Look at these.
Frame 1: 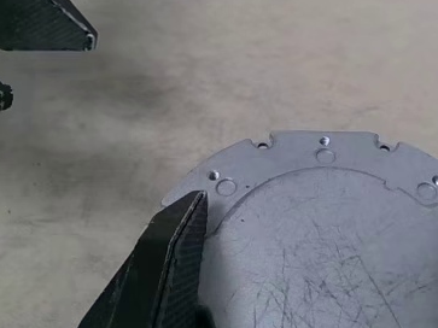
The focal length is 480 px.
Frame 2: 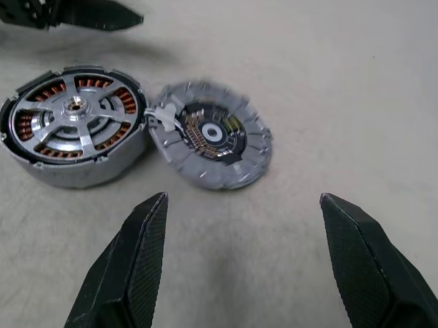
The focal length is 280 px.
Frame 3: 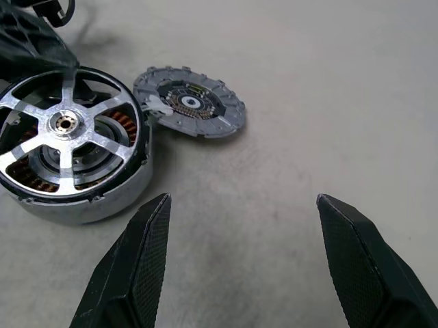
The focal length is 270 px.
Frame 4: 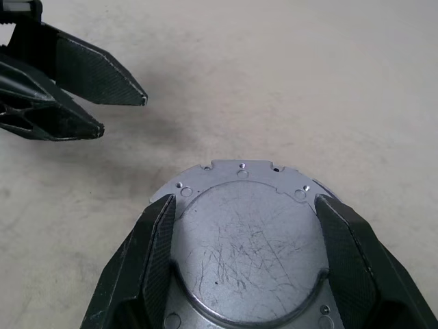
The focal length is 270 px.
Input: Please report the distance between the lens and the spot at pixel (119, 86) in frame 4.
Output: 13.1 cm
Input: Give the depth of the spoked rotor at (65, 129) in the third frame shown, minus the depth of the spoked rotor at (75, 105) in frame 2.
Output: -4.7 cm
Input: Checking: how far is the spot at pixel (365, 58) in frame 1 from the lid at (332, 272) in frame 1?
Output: 10.6 cm
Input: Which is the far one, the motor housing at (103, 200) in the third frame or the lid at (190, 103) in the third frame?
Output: the lid
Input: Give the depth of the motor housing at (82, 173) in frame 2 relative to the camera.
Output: 16.2 cm
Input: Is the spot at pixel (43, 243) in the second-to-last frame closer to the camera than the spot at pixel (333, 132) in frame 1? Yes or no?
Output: no
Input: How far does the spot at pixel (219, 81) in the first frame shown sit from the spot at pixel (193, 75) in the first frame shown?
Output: 1.0 cm
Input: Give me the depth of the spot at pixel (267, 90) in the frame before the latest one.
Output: 25.0 cm
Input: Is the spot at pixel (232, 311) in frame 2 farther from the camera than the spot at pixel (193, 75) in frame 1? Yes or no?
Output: no
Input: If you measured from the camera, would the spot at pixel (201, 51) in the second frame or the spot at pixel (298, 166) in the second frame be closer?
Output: the spot at pixel (298, 166) in the second frame
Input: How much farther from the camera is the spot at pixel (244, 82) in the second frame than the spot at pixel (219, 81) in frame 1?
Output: 8.1 cm
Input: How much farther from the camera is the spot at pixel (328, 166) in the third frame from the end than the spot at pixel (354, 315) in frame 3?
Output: 13.2 cm
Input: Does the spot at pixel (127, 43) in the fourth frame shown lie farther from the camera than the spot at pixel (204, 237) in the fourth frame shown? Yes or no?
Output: yes
